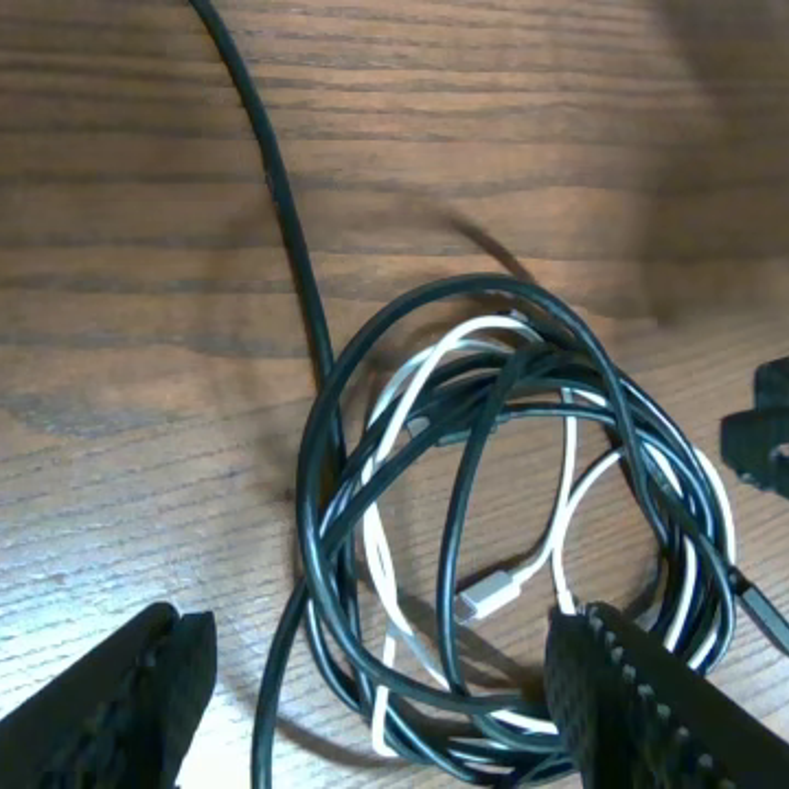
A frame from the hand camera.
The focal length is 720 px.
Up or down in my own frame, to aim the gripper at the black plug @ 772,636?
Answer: down
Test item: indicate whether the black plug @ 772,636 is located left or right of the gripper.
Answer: right
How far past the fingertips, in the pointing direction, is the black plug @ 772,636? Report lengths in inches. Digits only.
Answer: 5.8
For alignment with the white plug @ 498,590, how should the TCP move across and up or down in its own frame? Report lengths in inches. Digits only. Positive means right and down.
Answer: (1.5, 3.2)
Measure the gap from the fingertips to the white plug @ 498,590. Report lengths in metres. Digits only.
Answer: 0.138
